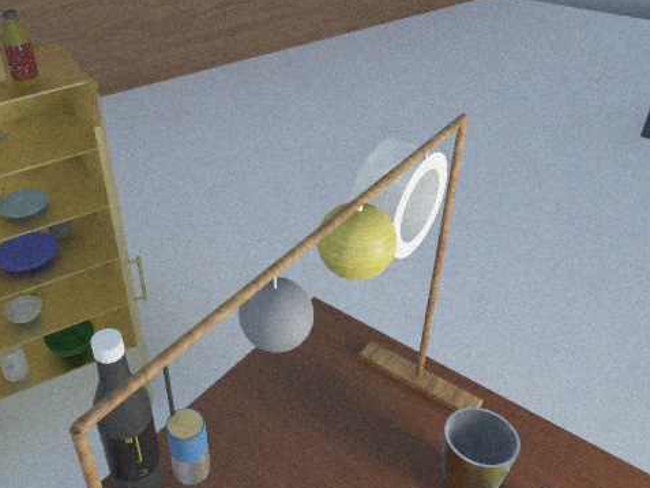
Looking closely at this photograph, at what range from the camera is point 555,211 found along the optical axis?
2691 millimetres

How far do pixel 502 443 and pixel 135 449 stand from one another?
0.39 meters

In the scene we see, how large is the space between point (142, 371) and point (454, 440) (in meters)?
0.47

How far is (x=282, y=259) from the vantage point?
47.2 centimetres

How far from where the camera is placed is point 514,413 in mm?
862

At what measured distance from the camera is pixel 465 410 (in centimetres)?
73.8

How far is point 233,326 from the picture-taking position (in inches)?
83.24

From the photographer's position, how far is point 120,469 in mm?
688

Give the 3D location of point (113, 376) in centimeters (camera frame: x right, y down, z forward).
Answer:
(-20.6, 13.1, 61.9)

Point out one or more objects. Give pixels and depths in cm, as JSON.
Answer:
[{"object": "ball", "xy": [277, 316], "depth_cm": 47.1}, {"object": "battery", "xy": [188, 446], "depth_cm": 41.9}]

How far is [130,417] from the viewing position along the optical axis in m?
0.64

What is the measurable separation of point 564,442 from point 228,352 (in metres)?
1.33

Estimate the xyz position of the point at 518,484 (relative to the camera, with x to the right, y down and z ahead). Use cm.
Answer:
(21.0, 26.9, 78.4)

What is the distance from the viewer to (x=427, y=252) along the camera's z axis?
246.0 centimetres

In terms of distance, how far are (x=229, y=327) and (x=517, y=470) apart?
1412mm

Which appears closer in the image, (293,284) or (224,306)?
(224,306)
